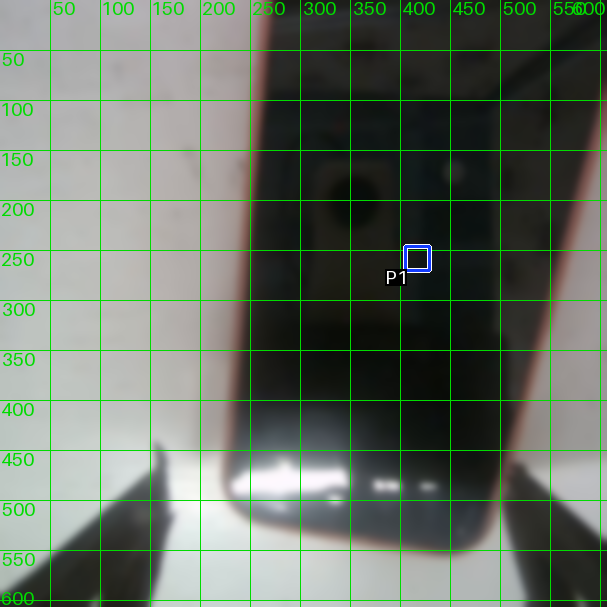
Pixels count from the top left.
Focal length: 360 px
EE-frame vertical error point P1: 0.055 meters up.
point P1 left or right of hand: Right.
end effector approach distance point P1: 0.017 meters.
